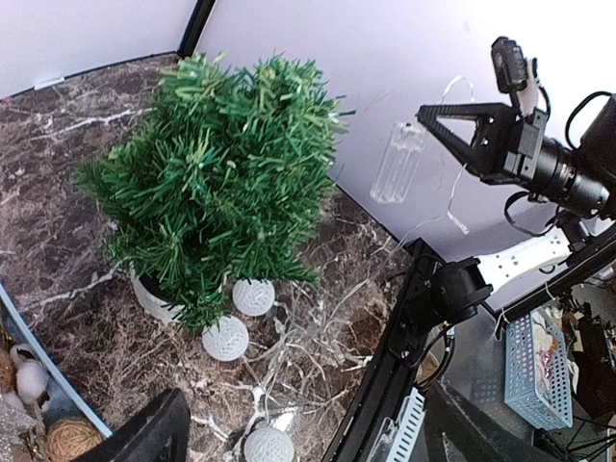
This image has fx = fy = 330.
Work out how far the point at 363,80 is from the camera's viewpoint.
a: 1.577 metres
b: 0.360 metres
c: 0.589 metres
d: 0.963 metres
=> c
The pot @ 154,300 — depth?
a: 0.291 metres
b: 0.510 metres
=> a
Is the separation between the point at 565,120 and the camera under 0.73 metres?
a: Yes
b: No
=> a
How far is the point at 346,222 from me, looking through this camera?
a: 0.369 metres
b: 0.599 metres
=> b
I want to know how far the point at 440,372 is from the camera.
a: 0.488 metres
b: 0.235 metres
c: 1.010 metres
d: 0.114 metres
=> a
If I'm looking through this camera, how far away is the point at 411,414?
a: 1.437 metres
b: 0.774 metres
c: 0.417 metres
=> c
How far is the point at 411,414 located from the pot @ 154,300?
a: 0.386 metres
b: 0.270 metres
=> a
